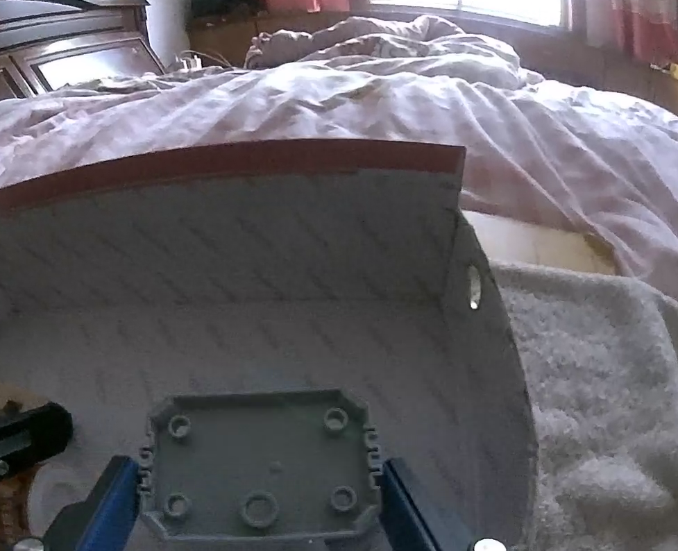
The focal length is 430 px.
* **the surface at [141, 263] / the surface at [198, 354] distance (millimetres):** 59
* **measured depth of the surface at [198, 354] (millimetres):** 192
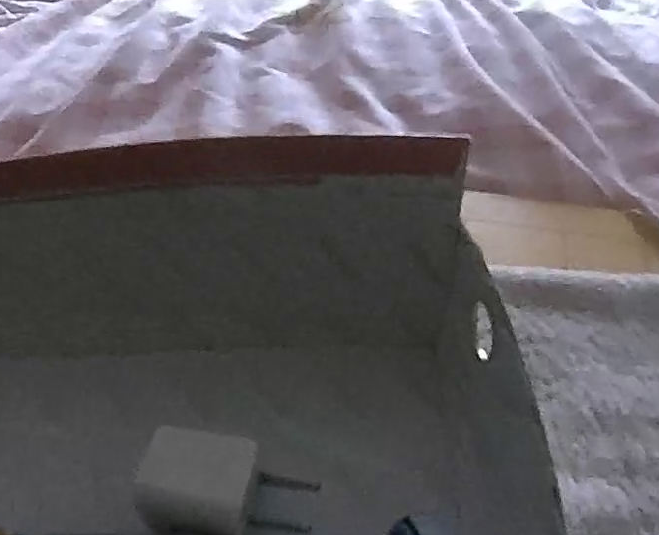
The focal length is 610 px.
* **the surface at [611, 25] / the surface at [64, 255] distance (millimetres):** 497
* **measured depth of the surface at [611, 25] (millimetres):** 472
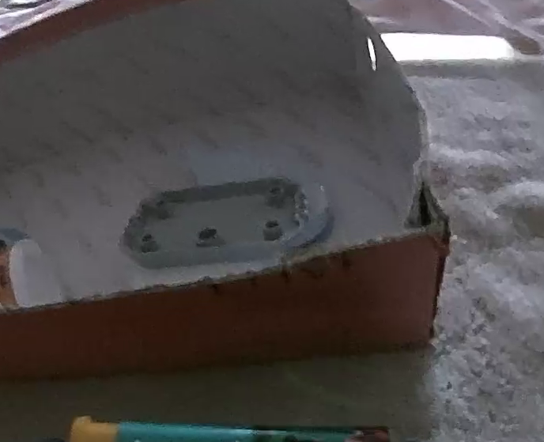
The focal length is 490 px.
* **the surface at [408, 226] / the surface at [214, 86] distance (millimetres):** 172
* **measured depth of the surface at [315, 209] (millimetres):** 188
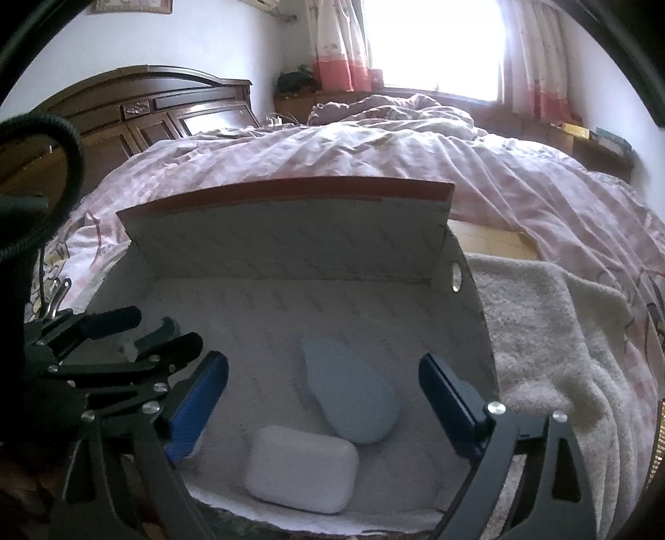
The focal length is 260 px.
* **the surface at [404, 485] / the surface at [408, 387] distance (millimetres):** 60
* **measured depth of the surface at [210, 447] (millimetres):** 120
